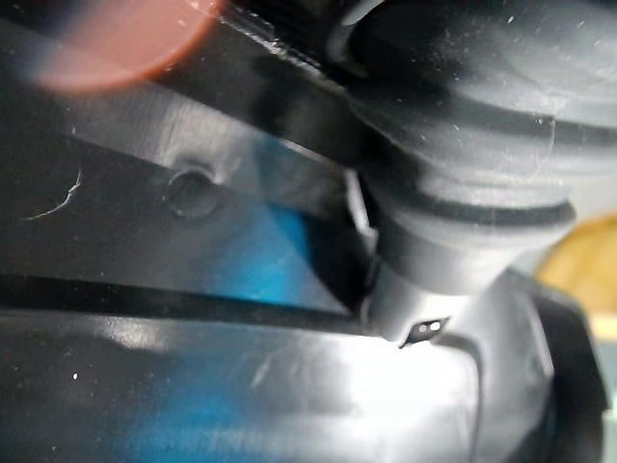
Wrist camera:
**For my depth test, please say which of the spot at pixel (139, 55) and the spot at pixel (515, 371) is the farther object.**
spot at pixel (515, 371)

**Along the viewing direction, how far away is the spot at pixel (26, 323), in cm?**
6.8

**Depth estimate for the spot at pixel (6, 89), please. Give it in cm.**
6.6

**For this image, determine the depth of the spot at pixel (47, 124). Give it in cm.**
7.0

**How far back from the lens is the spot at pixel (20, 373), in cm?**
6.7

